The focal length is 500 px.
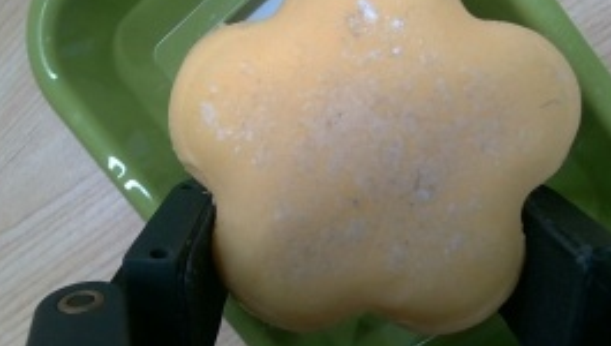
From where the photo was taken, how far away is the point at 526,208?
86mm

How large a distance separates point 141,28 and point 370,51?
73mm

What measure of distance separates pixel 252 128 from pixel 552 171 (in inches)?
1.93

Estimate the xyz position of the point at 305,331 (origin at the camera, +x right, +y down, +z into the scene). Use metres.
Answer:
(0.000, 0.027, 0.084)

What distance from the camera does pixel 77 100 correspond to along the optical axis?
105mm

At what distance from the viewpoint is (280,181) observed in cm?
7.8

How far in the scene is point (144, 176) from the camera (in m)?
0.103

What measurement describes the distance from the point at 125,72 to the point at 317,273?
0.076 metres

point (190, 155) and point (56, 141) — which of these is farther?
point (56, 141)

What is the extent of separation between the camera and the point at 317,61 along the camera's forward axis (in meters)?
0.077

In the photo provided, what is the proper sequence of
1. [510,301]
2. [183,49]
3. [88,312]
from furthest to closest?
[183,49] → [510,301] → [88,312]

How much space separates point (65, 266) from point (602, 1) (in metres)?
0.166

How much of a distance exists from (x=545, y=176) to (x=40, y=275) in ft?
0.484

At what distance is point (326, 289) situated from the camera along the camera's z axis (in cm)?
7.9

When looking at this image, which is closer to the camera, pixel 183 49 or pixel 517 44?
pixel 517 44

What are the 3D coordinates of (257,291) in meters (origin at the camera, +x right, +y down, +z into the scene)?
(-0.008, 0.019, 0.081)

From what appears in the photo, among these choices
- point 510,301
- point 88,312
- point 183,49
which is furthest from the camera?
point 183,49

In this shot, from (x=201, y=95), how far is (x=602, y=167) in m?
0.091

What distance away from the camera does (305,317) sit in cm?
8.1

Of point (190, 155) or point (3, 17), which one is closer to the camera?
point (190, 155)

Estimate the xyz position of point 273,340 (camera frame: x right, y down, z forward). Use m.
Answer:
(-0.007, 0.037, 0.108)

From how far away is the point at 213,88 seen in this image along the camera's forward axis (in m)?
0.079

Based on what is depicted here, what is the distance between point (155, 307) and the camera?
0.237 feet
